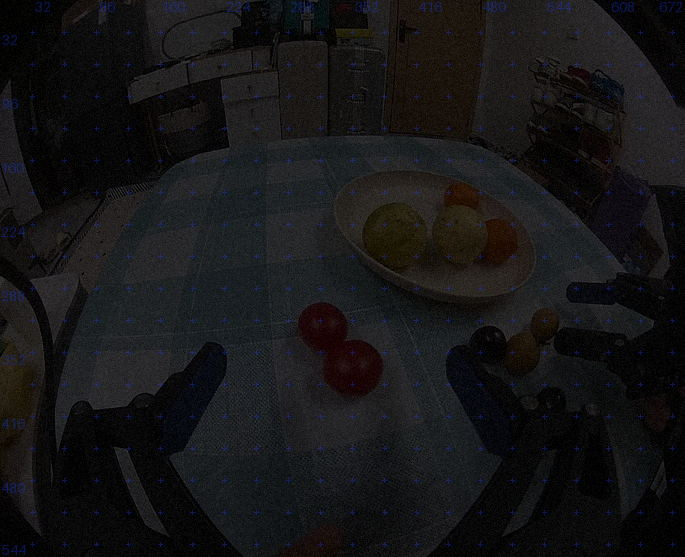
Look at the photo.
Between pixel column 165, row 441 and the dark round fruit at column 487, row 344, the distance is 202 millimeters.
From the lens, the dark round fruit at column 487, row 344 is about 170 millimeters away.
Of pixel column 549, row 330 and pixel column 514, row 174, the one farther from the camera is pixel column 514, row 174.
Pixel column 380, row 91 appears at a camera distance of 1481 millimeters.
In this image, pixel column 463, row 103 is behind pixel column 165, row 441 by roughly 2068 millimeters.
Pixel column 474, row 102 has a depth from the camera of 2103 millimeters.
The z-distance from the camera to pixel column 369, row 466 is 128 millimeters.
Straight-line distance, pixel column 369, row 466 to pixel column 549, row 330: 183 millimeters.
